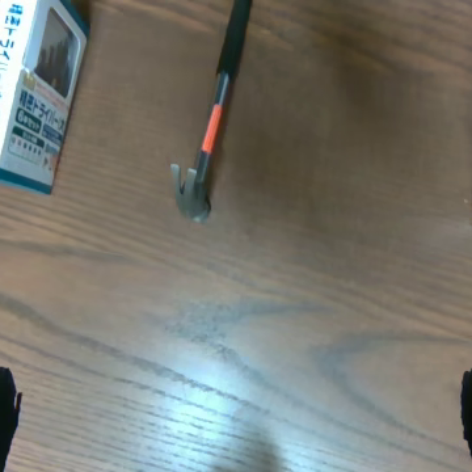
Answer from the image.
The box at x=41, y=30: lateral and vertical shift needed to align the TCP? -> 5.1in left, 2.8in up.
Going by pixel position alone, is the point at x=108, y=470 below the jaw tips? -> Yes.
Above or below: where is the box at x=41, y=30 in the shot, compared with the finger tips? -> Above.
